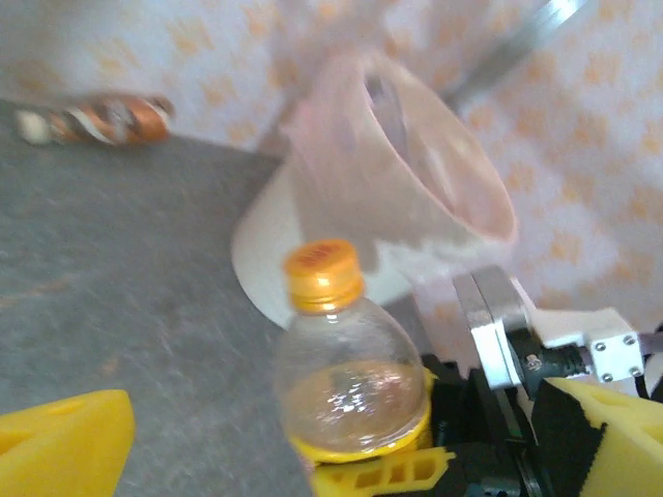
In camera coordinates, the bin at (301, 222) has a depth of 45.5 cm.
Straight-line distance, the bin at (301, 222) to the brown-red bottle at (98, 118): 28.2 cm.
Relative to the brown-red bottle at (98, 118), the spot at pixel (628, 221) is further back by 10.5 cm.
